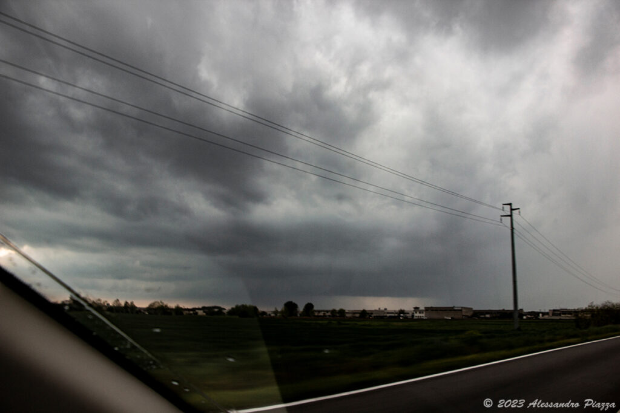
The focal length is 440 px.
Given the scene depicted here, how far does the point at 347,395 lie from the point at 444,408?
1.91 m

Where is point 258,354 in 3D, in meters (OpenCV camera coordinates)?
(-0.74, 2.14, 6.40)

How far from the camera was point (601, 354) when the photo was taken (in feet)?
63.1

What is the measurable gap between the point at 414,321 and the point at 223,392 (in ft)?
197

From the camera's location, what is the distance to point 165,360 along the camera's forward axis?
340 centimetres

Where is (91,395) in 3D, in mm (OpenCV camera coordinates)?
(-1189, 1029, 2402)

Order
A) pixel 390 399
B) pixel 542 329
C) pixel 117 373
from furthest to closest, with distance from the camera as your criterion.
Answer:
pixel 542 329 > pixel 390 399 > pixel 117 373

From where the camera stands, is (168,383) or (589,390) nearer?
(168,383)

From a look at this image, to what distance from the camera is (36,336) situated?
7.45 ft

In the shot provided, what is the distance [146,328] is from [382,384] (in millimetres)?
8309

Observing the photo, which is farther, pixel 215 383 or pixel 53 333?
pixel 215 383

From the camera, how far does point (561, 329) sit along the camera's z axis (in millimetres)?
45562

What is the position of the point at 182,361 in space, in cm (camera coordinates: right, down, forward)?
(-146, 177, 504)

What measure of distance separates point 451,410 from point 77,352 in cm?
681

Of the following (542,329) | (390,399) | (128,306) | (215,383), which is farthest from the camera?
(542,329)

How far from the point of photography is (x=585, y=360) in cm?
1634

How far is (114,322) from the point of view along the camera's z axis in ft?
9.34

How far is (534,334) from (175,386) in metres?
38.5

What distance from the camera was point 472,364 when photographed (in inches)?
590

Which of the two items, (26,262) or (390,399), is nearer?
(26,262)

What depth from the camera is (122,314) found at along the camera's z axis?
3.05m

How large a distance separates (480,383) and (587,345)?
19138mm

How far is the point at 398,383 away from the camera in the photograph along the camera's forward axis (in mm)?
10625
